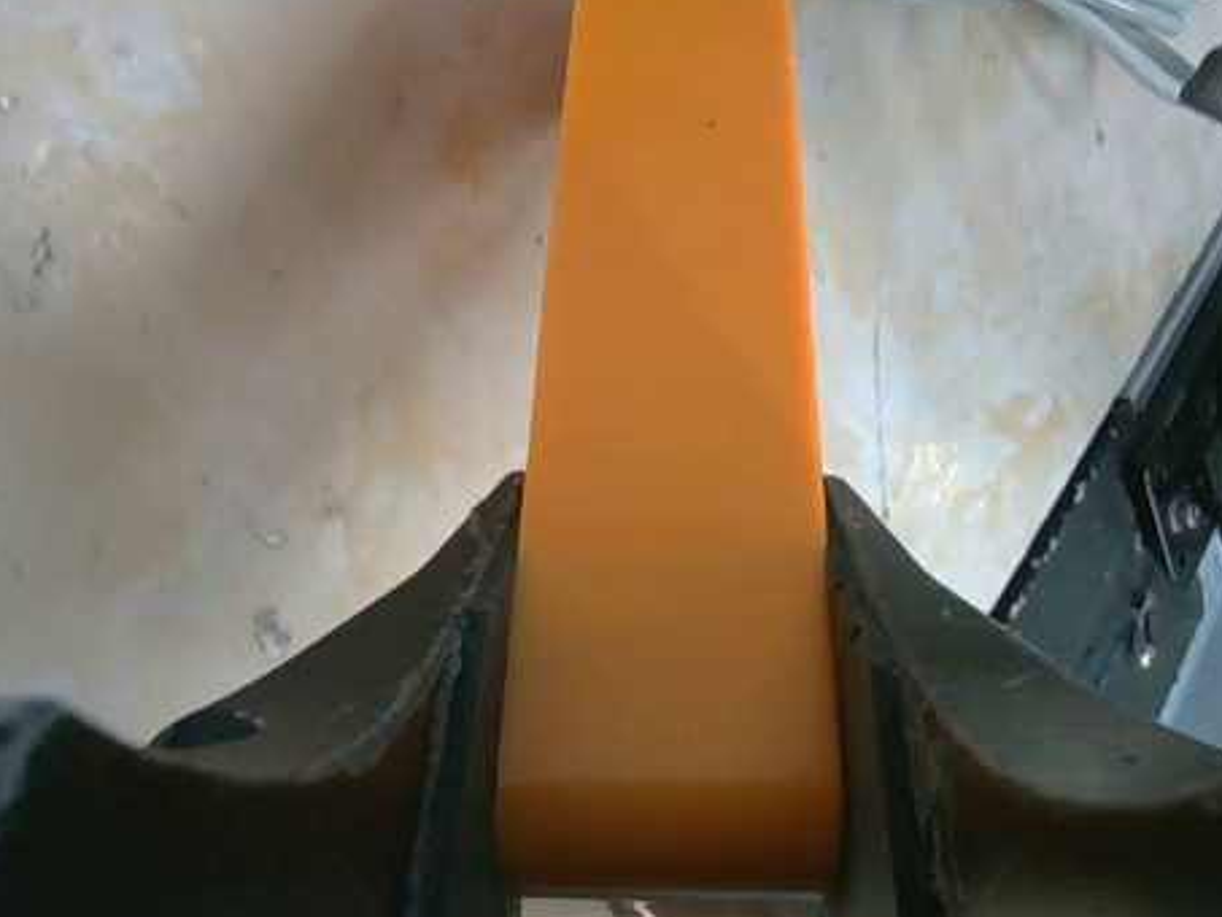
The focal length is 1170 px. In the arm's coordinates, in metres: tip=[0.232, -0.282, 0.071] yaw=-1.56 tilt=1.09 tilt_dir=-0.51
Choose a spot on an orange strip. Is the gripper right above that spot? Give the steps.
Orange strip: at (667, 759)
Spot straight below the gripper: (403, 471)
Gap right in the image: about -0.034 m, ignoring height (the point only appears right of the landing spot because of the viewpoint)
Gap up in the image: about -0.017 m
Image right, in the arm's axes = (cos(yaw), sin(yaw)) = (cos(-1.56), sin(-1.56)) = (0.011, -1.000)
Image up, in the arm's axes = (-sin(yaw), cos(yaw)) = (1.000, 0.011)
Move = gap right * image right + gap up * image up = -0.034 * (0.011, -1.000) + (-0.017) * (1.000, 0.011) = (-0.017, 0.034) m
New position = tip + move = (0.232, -0.282) + (-0.017, 0.034) = (0.215, -0.248) m
Length of the move = sqrt((-0.017)^2 + 0.034^2) = 0.038 m
Lined up (within 0.02 m)? 0.038 >= 0.02, so no
